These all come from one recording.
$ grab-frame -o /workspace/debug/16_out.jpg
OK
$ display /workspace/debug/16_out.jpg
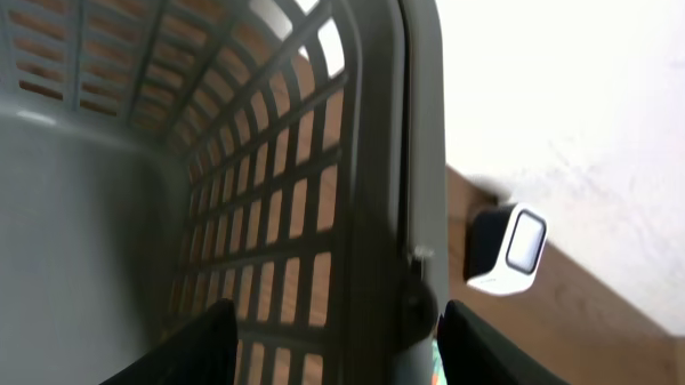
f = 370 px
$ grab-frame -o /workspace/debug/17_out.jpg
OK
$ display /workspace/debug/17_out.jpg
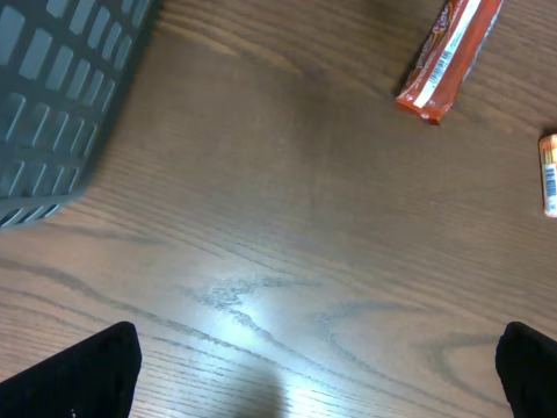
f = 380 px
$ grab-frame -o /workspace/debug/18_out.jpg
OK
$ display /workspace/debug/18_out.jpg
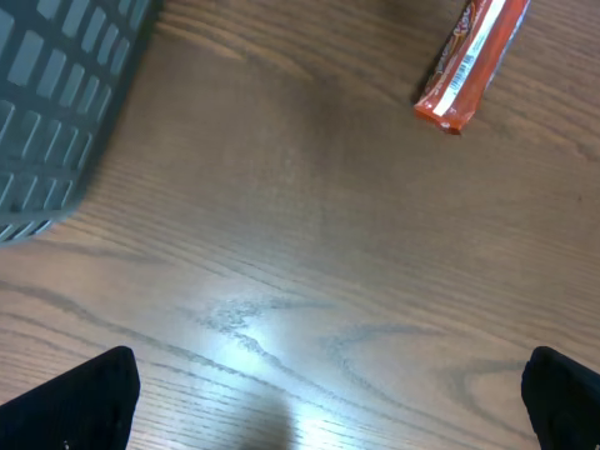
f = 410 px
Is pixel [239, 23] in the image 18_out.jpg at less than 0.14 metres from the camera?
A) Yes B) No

B

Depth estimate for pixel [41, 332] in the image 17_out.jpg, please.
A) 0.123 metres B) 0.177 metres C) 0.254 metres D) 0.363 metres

D

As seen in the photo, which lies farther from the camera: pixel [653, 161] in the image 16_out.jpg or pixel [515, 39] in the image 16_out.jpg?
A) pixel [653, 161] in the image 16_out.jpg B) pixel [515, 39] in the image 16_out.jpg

A

